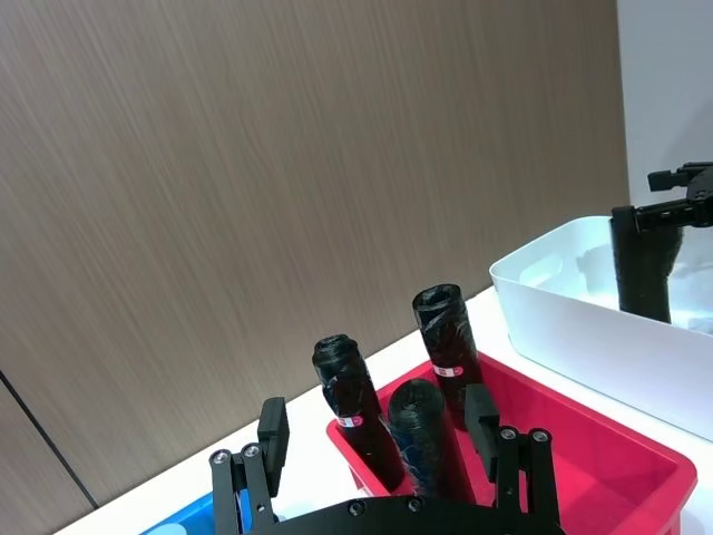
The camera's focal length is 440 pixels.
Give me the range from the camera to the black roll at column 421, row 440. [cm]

26.7 cm.

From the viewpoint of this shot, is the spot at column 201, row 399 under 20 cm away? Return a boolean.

False

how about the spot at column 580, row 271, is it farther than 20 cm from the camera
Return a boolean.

True

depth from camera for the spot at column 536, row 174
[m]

0.720 m.

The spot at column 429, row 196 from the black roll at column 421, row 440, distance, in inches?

16.9 in.

